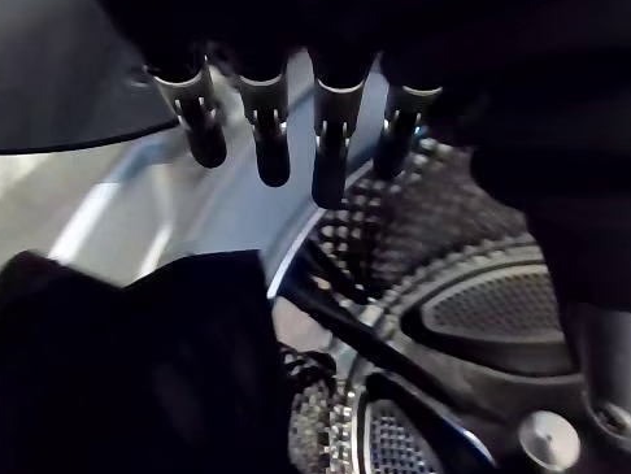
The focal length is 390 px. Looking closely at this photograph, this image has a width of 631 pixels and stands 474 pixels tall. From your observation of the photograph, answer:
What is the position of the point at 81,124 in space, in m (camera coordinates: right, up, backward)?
(-0.108, 0.053, -0.192)

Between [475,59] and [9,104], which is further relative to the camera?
[9,104]

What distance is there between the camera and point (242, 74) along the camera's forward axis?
10.5 centimetres

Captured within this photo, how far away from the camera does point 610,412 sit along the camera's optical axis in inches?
4.48

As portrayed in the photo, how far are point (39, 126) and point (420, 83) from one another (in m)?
0.182

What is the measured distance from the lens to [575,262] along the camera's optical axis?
8.8 centimetres

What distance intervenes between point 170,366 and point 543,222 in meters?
0.090

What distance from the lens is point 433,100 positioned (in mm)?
86

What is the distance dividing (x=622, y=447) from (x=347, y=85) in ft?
0.585

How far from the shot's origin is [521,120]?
7.9cm

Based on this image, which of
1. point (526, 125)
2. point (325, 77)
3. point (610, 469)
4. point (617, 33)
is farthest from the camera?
point (610, 469)

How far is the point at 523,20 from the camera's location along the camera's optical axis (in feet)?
0.207

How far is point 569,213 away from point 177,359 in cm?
9.6

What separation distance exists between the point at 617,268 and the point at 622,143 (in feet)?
0.089

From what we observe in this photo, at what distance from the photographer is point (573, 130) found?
7.4 centimetres

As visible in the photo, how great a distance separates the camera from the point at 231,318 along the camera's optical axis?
0.329ft

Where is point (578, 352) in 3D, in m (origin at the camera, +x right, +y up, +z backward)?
(0.078, -0.034, -0.111)

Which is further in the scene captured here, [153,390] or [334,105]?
[334,105]

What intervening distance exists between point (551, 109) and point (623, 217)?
0.100 ft

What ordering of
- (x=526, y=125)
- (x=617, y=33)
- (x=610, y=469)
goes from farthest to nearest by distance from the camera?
(x=610, y=469) → (x=526, y=125) → (x=617, y=33)

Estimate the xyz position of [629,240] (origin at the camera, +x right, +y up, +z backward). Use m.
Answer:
(0.063, -0.001, -0.075)

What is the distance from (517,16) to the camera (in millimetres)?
63
